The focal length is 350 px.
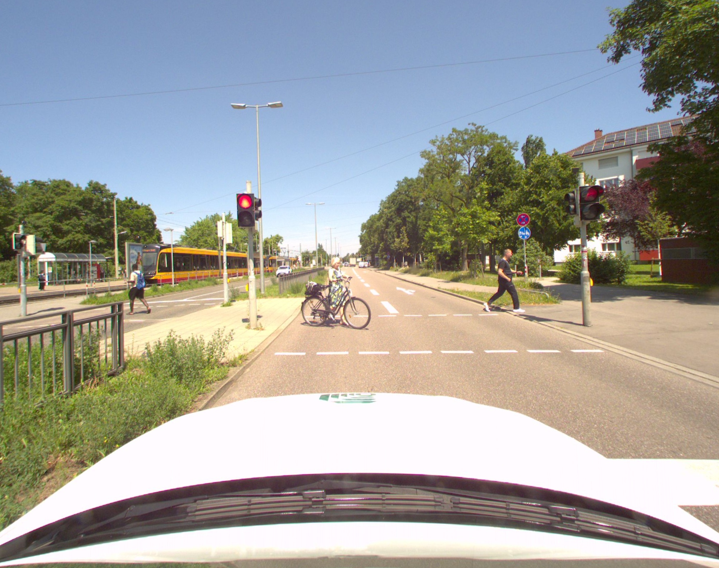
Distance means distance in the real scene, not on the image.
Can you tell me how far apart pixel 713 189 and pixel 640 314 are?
20.7ft

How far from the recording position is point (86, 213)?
49.5m

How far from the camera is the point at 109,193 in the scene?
52.7 m

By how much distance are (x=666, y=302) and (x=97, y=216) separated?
6437 centimetres

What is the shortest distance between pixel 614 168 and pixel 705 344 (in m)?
48.5

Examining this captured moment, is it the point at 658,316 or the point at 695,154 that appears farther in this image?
the point at 695,154

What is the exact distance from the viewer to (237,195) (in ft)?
24.5

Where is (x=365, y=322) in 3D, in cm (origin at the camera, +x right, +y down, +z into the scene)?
(12, 85, 805)

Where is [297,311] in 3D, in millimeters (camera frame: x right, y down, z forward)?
(-1925, 816, 10613)

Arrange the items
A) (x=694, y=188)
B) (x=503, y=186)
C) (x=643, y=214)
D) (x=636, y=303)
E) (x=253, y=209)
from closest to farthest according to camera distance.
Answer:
1. (x=253, y=209)
2. (x=636, y=303)
3. (x=694, y=188)
4. (x=643, y=214)
5. (x=503, y=186)

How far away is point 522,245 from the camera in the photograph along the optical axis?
2895 centimetres

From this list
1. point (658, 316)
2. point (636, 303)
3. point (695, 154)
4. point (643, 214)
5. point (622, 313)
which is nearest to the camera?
point (658, 316)

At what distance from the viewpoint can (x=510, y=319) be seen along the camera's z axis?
9.19m

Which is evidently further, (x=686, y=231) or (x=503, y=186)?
(x=503, y=186)

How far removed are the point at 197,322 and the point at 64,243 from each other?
208ft

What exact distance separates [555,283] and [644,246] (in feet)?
73.0

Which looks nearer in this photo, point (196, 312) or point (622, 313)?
point (622, 313)

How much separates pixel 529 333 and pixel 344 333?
3845 millimetres

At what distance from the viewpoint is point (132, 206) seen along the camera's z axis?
70.1m

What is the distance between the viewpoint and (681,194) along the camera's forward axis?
12077 mm

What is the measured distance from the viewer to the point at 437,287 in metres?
18.7

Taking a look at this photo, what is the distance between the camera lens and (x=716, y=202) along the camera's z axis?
11901 millimetres

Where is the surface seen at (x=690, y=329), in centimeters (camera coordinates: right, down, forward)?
(634, 84, 711)
